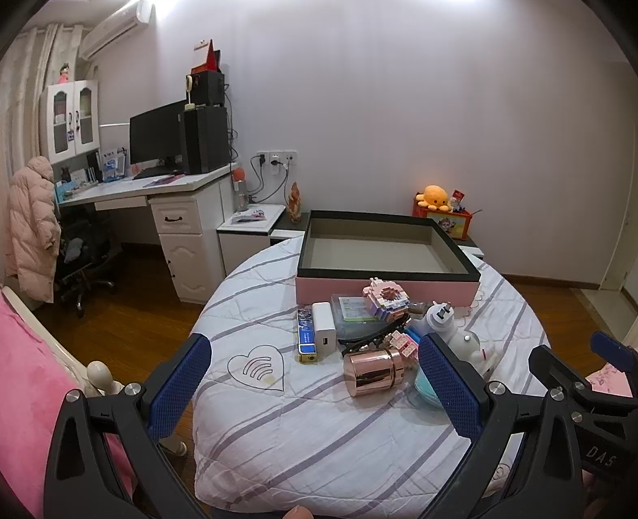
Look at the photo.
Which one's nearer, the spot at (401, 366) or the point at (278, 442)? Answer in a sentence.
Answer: In this photo, of the spot at (401, 366) and the point at (278, 442), the one closer to the camera is the point at (278, 442).
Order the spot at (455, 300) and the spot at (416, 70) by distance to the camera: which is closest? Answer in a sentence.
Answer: In this photo, of the spot at (455, 300) and the spot at (416, 70), the one closer to the camera is the spot at (455, 300).
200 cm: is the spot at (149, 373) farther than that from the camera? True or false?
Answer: false
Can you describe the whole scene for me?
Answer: This is a room with pale walls and a dark wooden floor, where a white desk with a monitor and black speakers stands in the back left corner near a chair with a pink puffy jacket on it. In the middle, a round surface draped in white fabric with greyish stripes holds a large pink and black box and a jumble of small bottles and other items. Black gripper arms with blue textured pads reach in from both sides, and something pink lies at the left edge.
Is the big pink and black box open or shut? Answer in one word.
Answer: Open
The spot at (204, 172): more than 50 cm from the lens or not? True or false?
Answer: true
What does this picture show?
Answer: It shows a bedroom seen between robotic grippers, with a round, striped fabric-covered surface holding a large open box and a cluster of small items, and a computer desk behind it.
